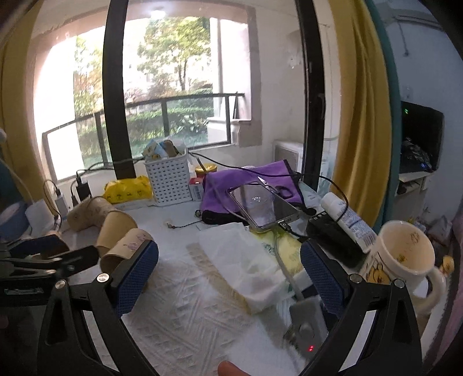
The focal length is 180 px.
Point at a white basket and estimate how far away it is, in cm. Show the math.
Pixel: (169, 178)
Edge pixels: (165, 158), (176, 203)
Apparent span = sqrt((176 - 165)**2 + (203 - 158)**2) = 46 px
Real span ~ 10.9 cm
Distance = focal length * real span / apparent span = 180 * 10.9 / 46 = 42.7 cm
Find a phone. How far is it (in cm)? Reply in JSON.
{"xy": [263, 207], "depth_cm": 29.5}
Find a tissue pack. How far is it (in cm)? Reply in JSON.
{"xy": [246, 263], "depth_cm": 17.7}
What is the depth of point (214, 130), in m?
2.052
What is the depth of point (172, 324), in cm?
15.8
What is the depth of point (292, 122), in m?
2.154
